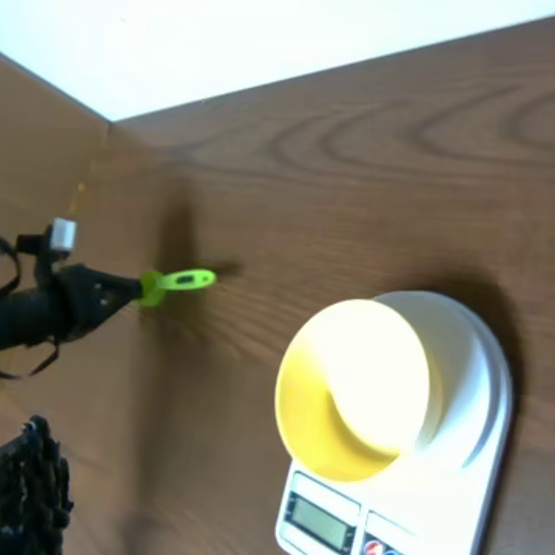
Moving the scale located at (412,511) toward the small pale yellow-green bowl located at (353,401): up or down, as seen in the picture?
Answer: Up
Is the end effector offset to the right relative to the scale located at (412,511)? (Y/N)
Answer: N
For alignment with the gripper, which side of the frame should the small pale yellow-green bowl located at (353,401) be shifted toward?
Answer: Left
